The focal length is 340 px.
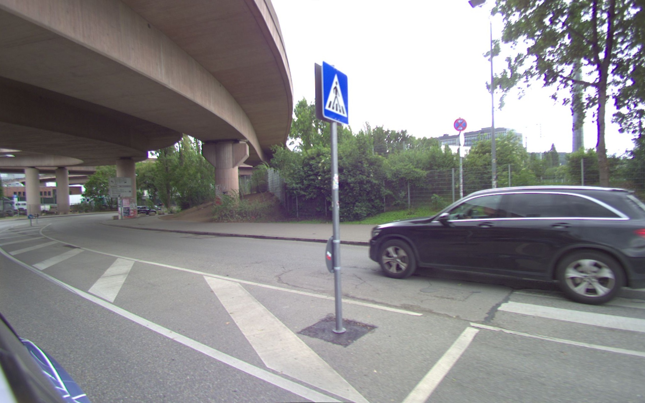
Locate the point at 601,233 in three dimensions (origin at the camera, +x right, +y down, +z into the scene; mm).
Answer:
(3806, 432, 4489)

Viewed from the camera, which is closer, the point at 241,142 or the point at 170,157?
the point at 241,142

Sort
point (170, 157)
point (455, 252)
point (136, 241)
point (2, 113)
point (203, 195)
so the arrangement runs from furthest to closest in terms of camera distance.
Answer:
point (170, 157) > point (203, 195) > point (2, 113) > point (136, 241) > point (455, 252)

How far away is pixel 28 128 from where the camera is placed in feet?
63.9

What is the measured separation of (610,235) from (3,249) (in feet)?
59.3

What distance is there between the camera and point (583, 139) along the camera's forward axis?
61.9ft

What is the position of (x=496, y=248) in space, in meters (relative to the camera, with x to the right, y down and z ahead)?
(2.76, 0.72, 5.17)

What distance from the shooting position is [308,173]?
816 inches

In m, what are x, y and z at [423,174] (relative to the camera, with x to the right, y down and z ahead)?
(5.50, -1.32, 17.33)

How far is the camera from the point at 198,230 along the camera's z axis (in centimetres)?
1948

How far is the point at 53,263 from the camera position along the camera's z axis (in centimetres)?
915

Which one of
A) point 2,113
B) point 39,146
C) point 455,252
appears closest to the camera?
point 455,252

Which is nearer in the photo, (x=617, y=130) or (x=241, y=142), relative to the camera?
(x=617, y=130)

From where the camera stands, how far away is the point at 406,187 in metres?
18.0

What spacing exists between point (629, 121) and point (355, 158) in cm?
1204

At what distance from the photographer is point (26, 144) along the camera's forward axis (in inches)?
953

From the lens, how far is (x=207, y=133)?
24117mm

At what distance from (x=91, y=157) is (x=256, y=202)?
2019 cm

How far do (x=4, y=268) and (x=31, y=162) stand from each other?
67242mm

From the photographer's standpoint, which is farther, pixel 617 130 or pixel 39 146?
pixel 39 146

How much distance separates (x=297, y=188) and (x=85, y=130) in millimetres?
16639

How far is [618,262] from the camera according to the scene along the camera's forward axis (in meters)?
4.39

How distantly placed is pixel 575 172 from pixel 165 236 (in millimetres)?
20185
